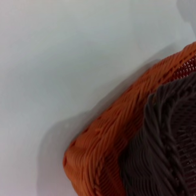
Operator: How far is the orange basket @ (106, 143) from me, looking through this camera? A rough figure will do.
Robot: Around 22cm
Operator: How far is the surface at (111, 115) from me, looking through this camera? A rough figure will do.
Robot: Around 27cm
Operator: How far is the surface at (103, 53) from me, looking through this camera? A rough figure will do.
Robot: Around 33cm
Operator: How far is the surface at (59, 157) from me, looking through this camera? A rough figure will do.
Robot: Around 29cm
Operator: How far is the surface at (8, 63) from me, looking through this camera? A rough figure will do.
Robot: Around 25cm
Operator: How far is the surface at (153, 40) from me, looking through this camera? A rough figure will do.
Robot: Around 40cm
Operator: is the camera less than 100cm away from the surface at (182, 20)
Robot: Yes
